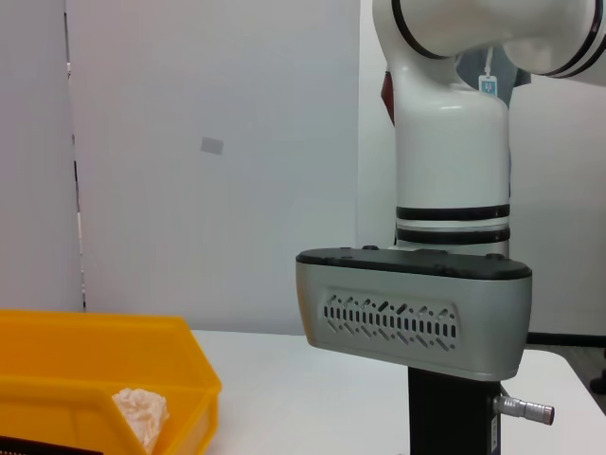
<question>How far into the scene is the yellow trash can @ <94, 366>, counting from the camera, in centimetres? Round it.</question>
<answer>51 centimetres or so.</answer>
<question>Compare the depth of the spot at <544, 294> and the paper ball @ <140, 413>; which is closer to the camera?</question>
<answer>The paper ball @ <140, 413> is nearer the lens.</answer>
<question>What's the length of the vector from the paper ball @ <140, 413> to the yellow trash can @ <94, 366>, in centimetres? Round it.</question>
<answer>My estimate is 6 centimetres.</answer>
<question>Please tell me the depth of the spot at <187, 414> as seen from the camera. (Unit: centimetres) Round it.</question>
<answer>The spot at <187, 414> sits about 49 centimetres away.</answer>
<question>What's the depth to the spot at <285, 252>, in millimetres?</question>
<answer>818 millimetres or so.</answer>
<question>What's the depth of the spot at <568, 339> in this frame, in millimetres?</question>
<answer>It's 2623 millimetres away.</answer>
